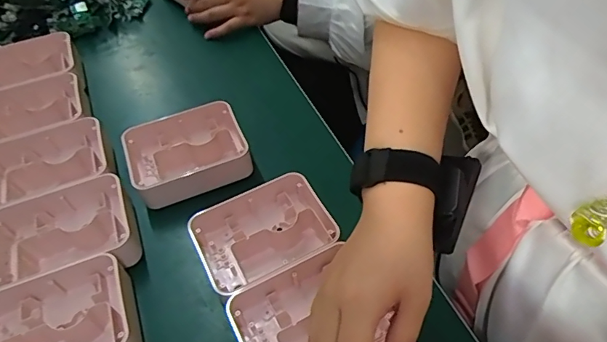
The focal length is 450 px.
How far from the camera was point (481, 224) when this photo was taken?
0.357 m

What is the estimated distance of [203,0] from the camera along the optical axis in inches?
27.44

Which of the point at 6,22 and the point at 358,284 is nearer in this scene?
the point at 358,284

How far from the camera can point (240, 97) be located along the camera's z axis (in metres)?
0.708

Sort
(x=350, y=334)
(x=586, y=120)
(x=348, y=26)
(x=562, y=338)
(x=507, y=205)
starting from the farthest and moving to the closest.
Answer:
(x=348, y=26) > (x=507, y=205) > (x=562, y=338) > (x=350, y=334) > (x=586, y=120)

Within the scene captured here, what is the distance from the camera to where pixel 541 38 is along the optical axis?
19.2 cm

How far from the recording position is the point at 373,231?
28.5 centimetres

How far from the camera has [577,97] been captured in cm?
18.6

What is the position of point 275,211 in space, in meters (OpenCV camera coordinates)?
(-0.030, 0.045, 0.500)

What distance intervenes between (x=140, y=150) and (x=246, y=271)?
20.3cm

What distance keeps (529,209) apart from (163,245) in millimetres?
360

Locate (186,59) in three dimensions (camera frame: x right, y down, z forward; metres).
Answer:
(-0.173, -0.165, 0.695)

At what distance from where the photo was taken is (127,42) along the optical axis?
2.352 ft

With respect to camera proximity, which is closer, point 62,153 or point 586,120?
point 586,120

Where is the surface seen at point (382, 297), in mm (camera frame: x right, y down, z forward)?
(45, 72, 254)

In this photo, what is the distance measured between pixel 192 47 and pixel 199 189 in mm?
291

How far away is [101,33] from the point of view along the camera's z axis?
0.724 metres

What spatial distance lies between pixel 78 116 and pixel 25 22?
0.251 metres

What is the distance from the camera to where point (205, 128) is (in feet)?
1.849

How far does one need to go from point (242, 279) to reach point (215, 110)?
0.213 metres

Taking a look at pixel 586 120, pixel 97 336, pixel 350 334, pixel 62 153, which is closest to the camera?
pixel 586 120

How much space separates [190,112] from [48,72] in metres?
0.206

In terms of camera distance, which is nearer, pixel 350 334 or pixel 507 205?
pixel 350 334
